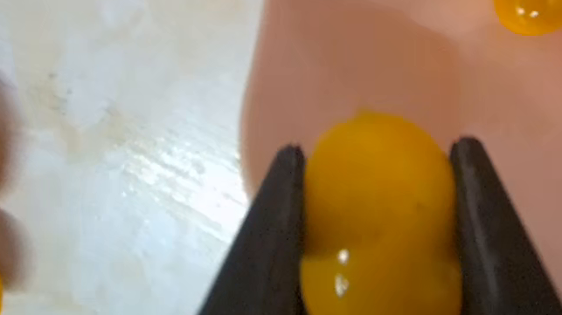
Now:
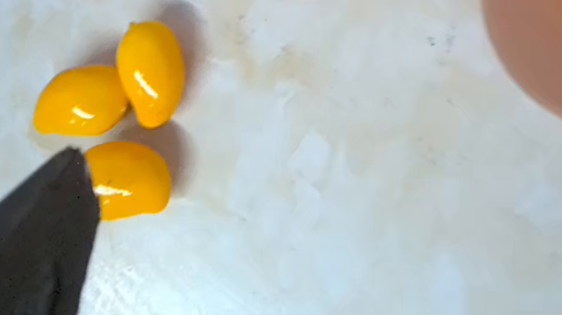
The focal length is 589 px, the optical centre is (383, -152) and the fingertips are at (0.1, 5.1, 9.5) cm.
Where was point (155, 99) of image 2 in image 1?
out of view
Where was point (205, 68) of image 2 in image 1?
[22, 143]
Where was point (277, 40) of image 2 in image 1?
[98, 100]
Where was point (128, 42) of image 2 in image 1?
out of view
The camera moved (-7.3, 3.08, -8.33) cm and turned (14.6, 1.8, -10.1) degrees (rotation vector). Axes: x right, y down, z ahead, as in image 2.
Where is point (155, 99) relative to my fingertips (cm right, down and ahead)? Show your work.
Same point in image 1: out of view, so can't triangulate
Estimated depth ≈ 23.6 cm
Right of the camera ≈ -9.2 cm
Down from the camera ≈ 9.4 cm
Offset = (right, down, depth) − fingertips = (-9.2, 9.4, 23.6) − (0.1, 5.1, 9.5) = (-9.3, 4.3, 14.1) cm
Between the fingers? no
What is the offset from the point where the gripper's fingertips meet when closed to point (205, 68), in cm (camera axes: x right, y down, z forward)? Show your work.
Same point in image 1: (22, 143)
Lens distortion: small
Corrected for the turn = (22, 143) rotated by (-14.6, -1.8, 10.1) degrees = (-140, 283)
Disparity in x = -140 − 205 = -345 px
Pixels from centre = -140 − 383 = -523 px
Depth = (focal length × move right − pixels from centre × move ahead) ÷ disparity = (589 × (-7.3) − (-523) × (-8.33)) ÷ (-345) = (-4299.7 − 4356.59) ÷ (-345) = -8656.29 ÷ (-345) = 25.1 cm
Right of the camera ≈ -7.6 cm
Down from the camera ≈ 8.8 cm
Offset = (right, down, depth) − fingertips = (-7.6, 8.8, 25.1) − (0.1, 5.1, 9.5) = (-7.7, 3.7, 15.6) cm
Between the fingers? no
